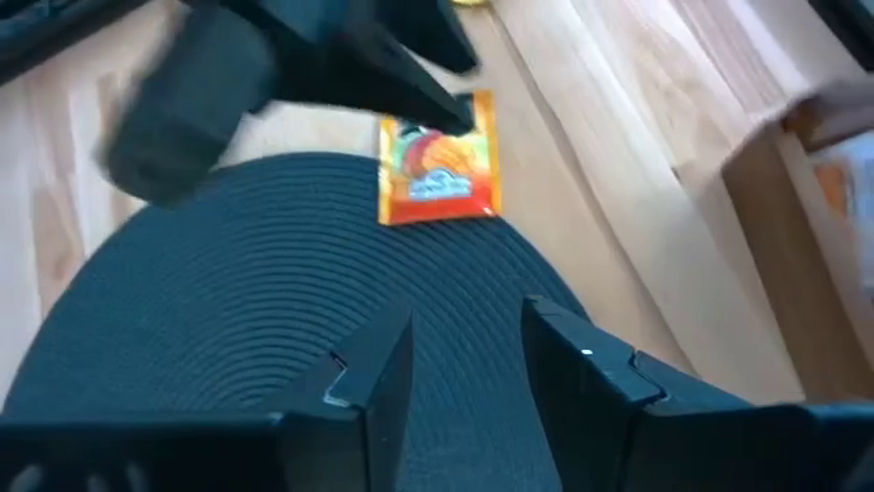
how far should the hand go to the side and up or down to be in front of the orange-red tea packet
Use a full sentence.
The gripper is lined up with the orange-red tea packet once it moves 0.9 centimeters to the left and 0.9 centimeters up.
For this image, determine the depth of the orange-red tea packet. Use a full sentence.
The orange-red tea packet is at a depth of 24.2 centimeters.
